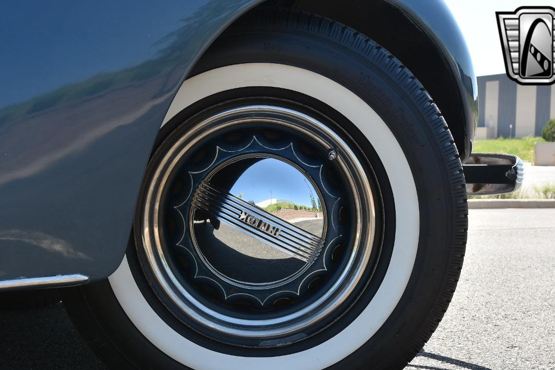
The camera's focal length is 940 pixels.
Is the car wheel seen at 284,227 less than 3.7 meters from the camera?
yes
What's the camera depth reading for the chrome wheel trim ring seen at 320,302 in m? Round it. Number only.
1.6
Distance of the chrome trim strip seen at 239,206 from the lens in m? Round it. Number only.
1.6
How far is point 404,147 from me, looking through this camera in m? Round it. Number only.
1.6
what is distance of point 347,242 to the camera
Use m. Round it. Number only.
1.6
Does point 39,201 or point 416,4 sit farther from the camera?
point 416,4
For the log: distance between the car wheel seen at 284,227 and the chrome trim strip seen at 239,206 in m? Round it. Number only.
0.1
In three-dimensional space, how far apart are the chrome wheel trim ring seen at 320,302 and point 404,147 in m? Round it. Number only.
0.3
